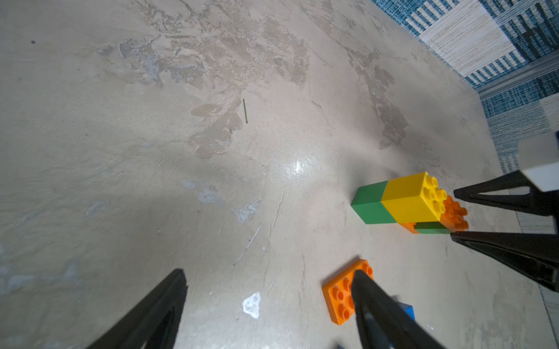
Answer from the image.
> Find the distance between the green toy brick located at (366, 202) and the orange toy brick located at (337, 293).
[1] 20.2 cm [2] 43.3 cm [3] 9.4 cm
[3]
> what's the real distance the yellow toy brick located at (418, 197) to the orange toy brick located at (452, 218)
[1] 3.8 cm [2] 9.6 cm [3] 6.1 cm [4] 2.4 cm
[3]
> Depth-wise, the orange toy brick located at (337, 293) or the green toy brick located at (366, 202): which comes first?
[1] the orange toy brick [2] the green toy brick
[1]
